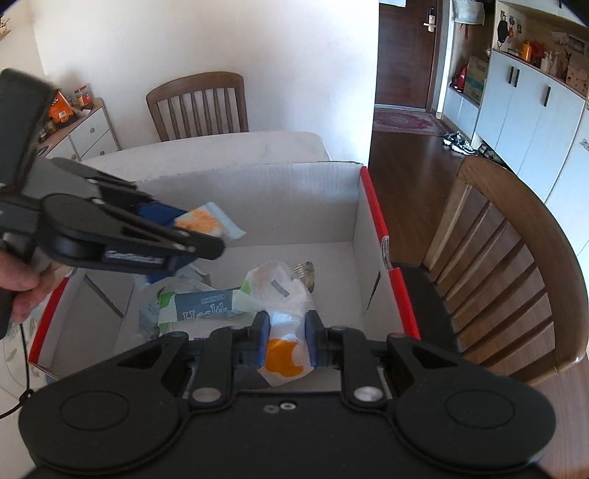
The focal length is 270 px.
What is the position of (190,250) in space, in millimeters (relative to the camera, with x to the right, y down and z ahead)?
(-58, -1, 154)

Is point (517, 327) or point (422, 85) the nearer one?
point (517, 327)

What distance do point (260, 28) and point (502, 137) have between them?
182.3 cm

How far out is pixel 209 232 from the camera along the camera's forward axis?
209 millimetres

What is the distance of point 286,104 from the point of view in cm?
107.3

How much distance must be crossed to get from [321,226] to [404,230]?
1204mm

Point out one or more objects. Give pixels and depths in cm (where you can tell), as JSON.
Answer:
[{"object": "biscuit packet", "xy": [210, 221], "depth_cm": 21.6}, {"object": "white bag", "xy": [285, 354], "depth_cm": 12.5}, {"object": "pouch", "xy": [206, 308], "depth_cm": 14.5}, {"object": "chair", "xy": [515, 258]}, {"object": "box", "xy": [372, 206], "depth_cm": 21.0}]

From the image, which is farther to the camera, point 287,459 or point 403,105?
point 403,105

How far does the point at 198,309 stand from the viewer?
146mm

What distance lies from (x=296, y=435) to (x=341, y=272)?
0.254 m

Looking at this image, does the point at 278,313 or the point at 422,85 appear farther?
the point at 422,85

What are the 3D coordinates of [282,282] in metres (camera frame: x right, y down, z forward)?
(-0.004, 0.017, 0.151)

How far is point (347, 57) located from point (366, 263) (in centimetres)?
105.2

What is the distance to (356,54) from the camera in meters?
0.883

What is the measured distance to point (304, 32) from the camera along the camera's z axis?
82.0 cm

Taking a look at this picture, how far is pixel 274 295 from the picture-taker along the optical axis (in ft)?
0.471

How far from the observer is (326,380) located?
219 millimetres

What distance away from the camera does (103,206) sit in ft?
0.433
